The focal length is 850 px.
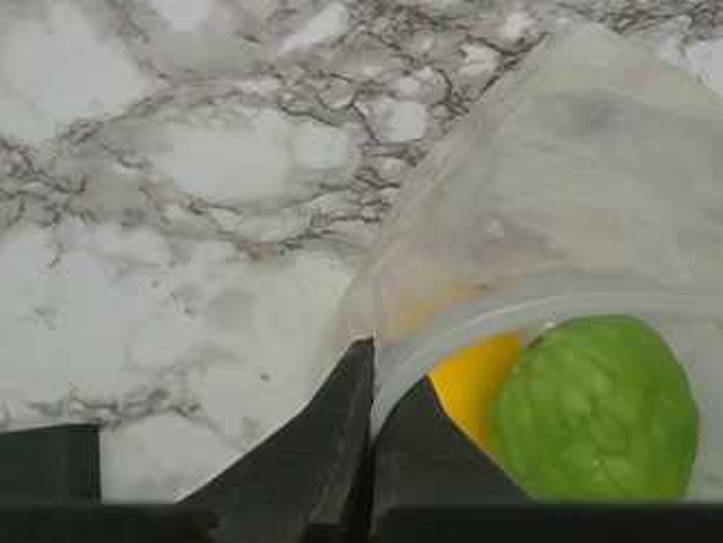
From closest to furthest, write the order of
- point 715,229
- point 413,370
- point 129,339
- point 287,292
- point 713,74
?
point 413,370 < point 715,229 < point 713,74 < point 287,292 < point 129,339

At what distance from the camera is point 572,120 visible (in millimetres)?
369

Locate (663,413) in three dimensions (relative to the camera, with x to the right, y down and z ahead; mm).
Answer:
(95, 45, 261)

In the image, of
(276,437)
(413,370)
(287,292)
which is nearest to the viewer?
(276,437)

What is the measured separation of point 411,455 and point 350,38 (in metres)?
0.363

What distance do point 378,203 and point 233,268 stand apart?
0.082m

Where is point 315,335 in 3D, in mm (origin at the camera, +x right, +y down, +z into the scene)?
(-21, 30, 408)

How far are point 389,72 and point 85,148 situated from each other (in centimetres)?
17.9

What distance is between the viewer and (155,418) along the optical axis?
43.3 cm

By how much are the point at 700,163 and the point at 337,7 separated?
19.9cm

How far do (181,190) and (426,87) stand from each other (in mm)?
140

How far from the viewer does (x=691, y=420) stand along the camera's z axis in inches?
10.75

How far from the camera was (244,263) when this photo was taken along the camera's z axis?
0.429m

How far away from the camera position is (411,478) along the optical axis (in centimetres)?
8.6

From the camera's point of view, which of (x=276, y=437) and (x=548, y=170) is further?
(x=548, y=170)

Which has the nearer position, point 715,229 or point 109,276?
point 715,229

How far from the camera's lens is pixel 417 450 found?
0.309ft

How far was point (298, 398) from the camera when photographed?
406mm

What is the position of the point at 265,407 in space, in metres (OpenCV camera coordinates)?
(-0.045, 0.065, 0.411)

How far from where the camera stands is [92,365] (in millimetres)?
452

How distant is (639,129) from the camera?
359 mm

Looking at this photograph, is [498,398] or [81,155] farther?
[81,155]

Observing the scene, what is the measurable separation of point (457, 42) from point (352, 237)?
0.107 m
